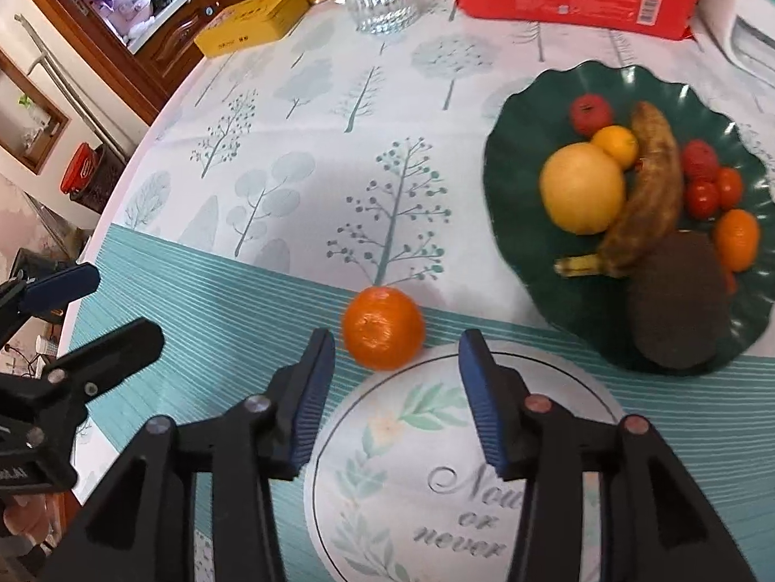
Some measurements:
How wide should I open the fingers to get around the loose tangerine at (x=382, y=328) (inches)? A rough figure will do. Around 2 inches, I'd say.
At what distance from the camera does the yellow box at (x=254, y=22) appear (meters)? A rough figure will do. Roughly 0.39 meters from the viewpoint.
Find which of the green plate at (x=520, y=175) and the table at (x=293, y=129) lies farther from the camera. The table, by depth.
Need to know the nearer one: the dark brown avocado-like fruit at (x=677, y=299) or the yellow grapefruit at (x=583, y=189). The nearer one is the dark brown avocado-like fruit.
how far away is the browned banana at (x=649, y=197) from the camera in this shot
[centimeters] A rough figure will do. Around 16 centimeters.
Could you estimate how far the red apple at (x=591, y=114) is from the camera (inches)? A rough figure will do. Maybe 8 inches.
